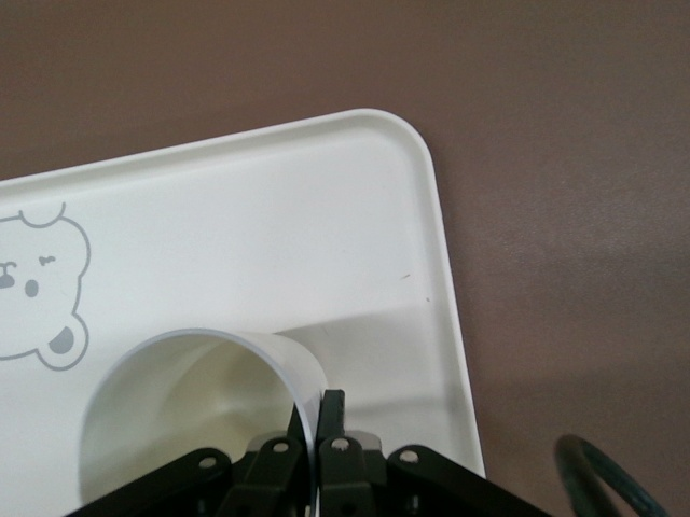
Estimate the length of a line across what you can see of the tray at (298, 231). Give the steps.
True size ~ 23.1 cm
Edge pixels: (9, 331), (452, 288)
Size in the image = sqrt((452 - 9)**2 + (331 - 288)**2) = 445 px
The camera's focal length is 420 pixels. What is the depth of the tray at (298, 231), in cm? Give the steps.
Depth = focal length * true size / size in the image = 420 * 23.1 / 445 = 21.8 cm
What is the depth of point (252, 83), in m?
0.22
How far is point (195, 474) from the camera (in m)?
0.10
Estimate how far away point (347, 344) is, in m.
0.20
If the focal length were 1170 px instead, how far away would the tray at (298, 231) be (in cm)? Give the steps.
Depth = focal length * true size / size in the image = 1170 * 23.1 / 445 = 60.7 cm
